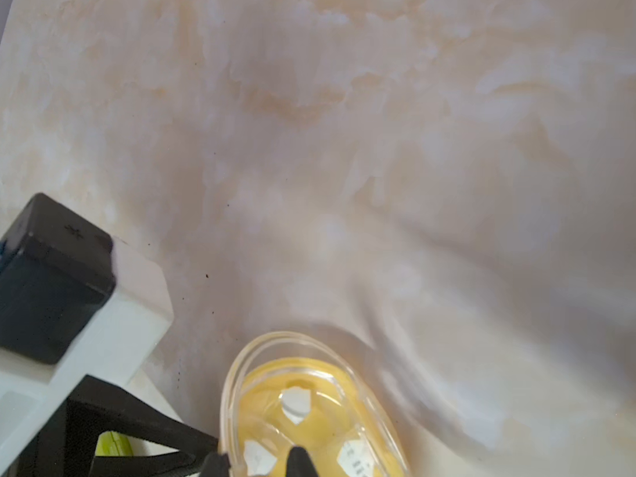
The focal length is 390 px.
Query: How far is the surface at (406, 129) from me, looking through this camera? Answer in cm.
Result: 16.8 cm
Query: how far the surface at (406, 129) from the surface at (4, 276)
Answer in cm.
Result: 14.7 cm
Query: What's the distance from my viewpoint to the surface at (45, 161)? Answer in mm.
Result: 319 mm
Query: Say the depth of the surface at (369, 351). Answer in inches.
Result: 6.4 in
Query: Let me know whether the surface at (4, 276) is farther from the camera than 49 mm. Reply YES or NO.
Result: YES
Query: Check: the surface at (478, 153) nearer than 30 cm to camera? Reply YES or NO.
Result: YES
